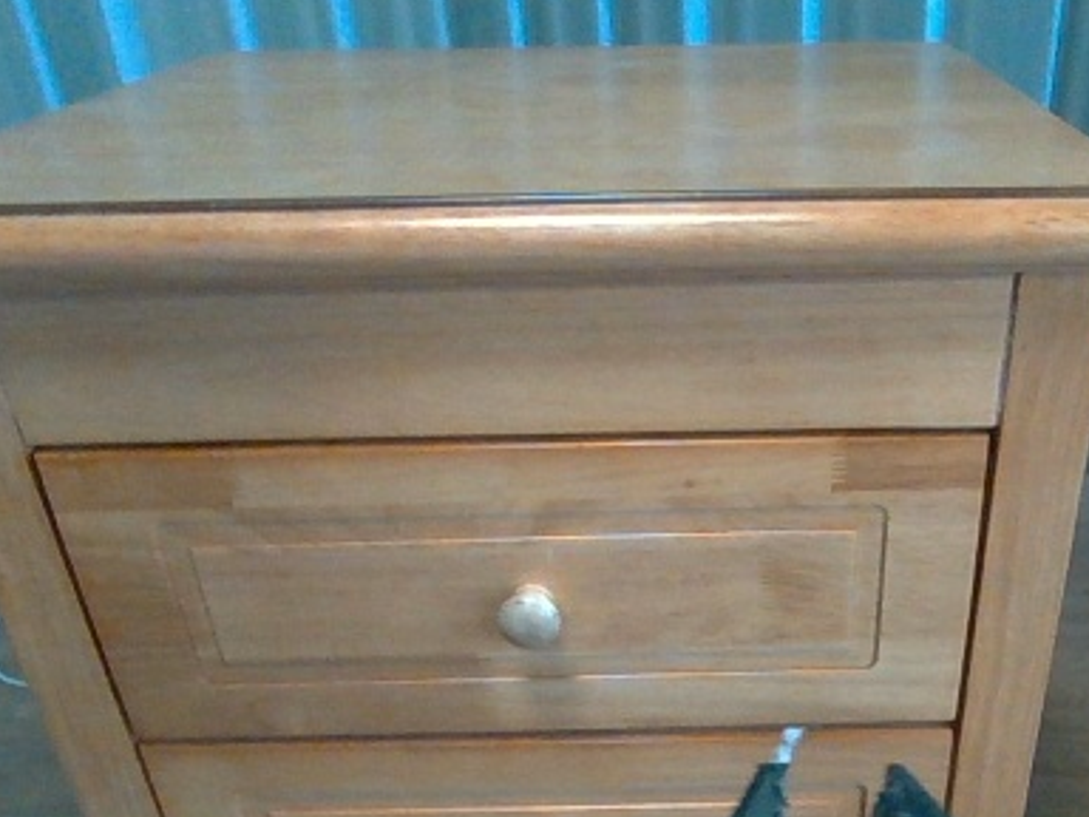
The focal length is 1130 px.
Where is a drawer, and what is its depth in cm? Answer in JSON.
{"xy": [299, 588], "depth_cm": 46.8}
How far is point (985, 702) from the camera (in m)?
0.506
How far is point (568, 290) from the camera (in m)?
0.402
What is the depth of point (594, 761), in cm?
52.1
